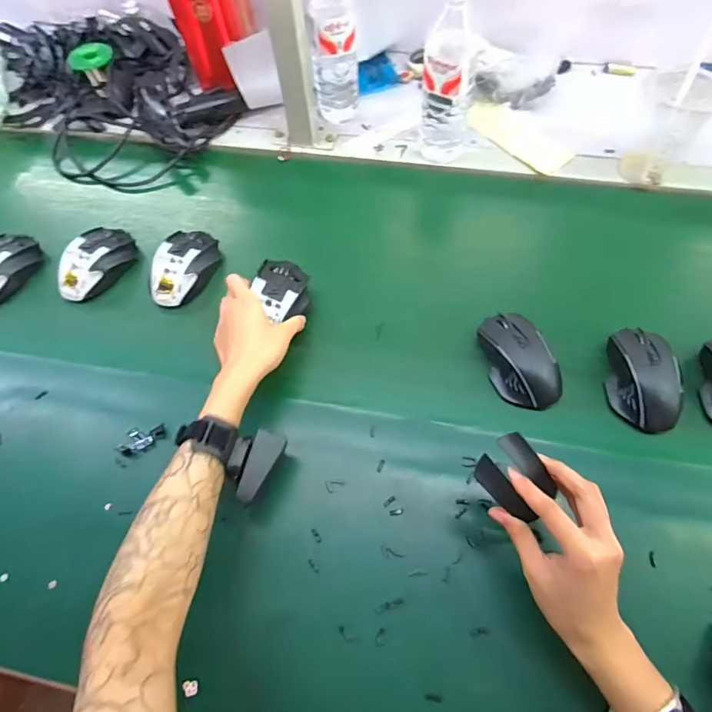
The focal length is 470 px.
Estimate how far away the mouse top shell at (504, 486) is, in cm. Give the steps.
Opposite edges: (482, 455), (538, 518)
Physical size ≈ 6.9 cm
Size in the image = sqrt((538 - 482)^2 + (518 - 455)^2) = 84 px
Depth = focal length * physical size / size in the image = 470 * 6.9 / 84 = 38.6 cm
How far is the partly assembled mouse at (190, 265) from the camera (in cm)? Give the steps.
Opposite edges: (178, 231), (178, 308)
Physical size ≈ 9.9 cm
Size in the image = 308 - 231 = 77 px
Depth = focal length * physical size / size in the image = 470 * 9.9 / 77 = 60.4 cm
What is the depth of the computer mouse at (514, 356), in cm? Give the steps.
Opposite edges: (496, 314), (544, 410)
Physical size ≈ 12.0 cm
Size in the image = sqrt((544 - 496)^2 + (410 - 314)^2) = 107 px
Depth = focal length * physical size / size in the image = 470 * 12.0 / 107 = 52.7 cm
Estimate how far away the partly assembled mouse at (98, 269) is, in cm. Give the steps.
Opposite edges: (58, 291), (135, 240)
Physical size ≈ 12.3 cm
Size in the image = sqrt((135 - 58)^2 + (291 - 240)^2) = 92 px
Depth = focal length * physical size / size in the image = 470 * 12.3 / 92 = 62.8 cm
